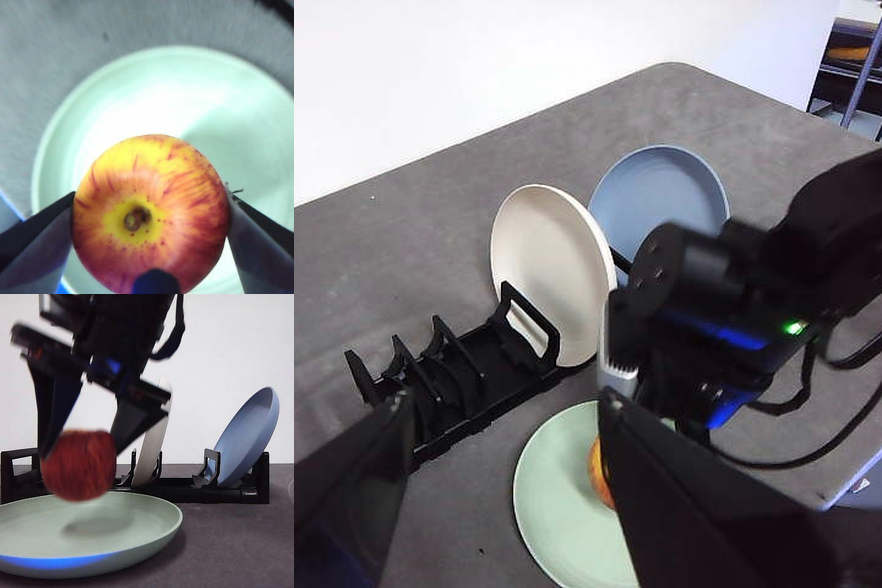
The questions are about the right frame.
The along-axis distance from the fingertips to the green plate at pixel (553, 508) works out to 31.6 cm.
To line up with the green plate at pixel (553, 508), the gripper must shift right.
